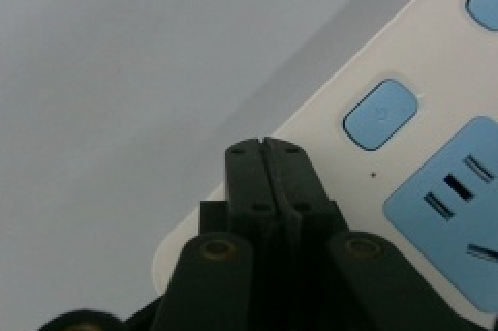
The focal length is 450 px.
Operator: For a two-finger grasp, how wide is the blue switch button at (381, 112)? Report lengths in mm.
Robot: 11 millimeters
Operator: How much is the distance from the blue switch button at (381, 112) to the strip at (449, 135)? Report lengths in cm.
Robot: 1.7 centimeters
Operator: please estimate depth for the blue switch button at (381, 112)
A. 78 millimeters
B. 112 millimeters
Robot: B
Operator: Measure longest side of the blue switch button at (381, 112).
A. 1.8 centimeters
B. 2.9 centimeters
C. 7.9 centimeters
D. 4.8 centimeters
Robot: A
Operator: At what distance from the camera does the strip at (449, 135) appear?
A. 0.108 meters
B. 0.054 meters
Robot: A
